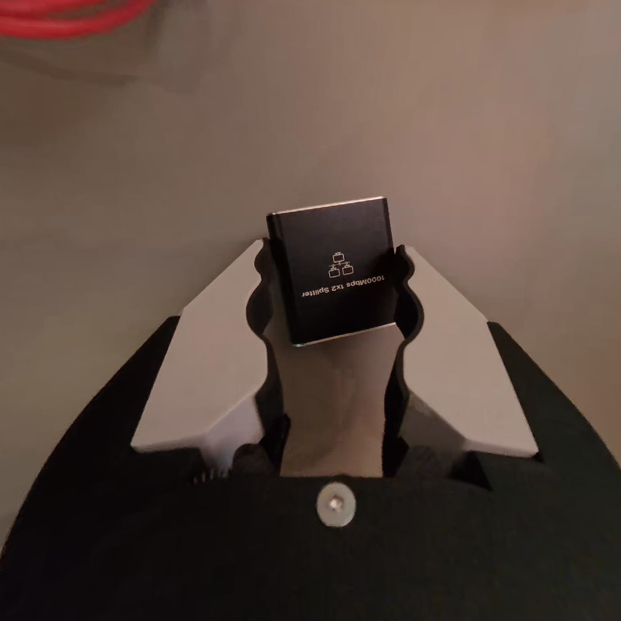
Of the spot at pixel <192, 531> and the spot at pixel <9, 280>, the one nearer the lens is the spot at pixel <192, 531>.
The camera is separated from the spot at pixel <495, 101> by 165 millimetres.
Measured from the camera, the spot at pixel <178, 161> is 172 millimetres away.
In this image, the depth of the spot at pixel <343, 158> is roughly 170 millimetres.
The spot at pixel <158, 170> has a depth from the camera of 173 millimetres.
